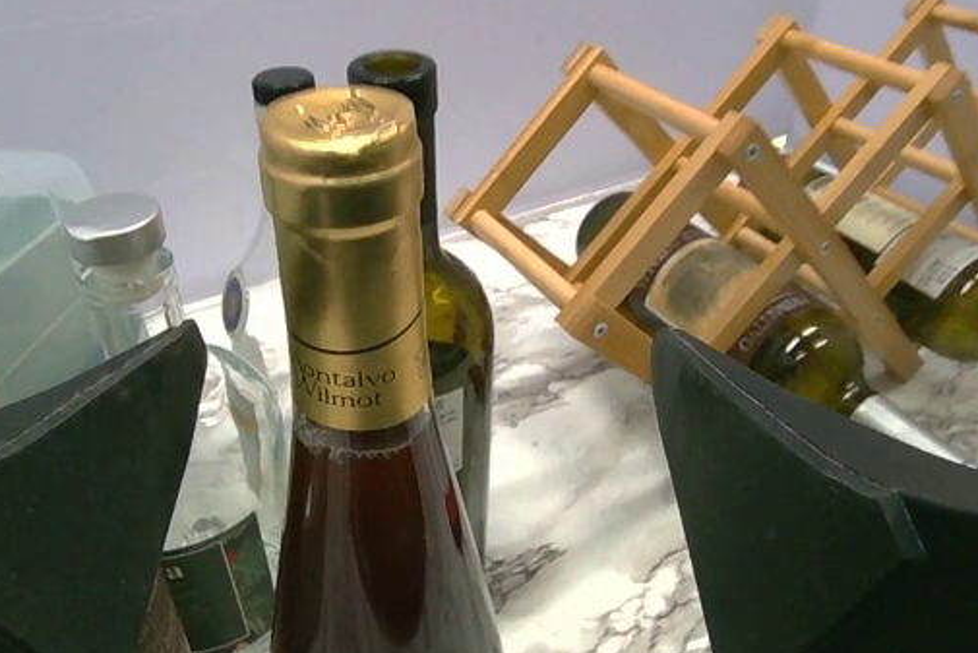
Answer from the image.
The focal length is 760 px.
The answer for where the light wooden wine rack near (744, 155) is vertically in the image relative to the wine bottle near (353, 417) is up.
Increasing the gripper's distance from the light wooden wine rack near (744, 155) requires a lateral move to the left.
toward the wine bottle near (353, 417), the camera-relative depth direction for the light wooden wine rack near (744, 155): closer
Moving the light wooden wine rack near (744, 155) over to the wine bottle near (353, 417) requires a horizontal shift in the frame to the left.
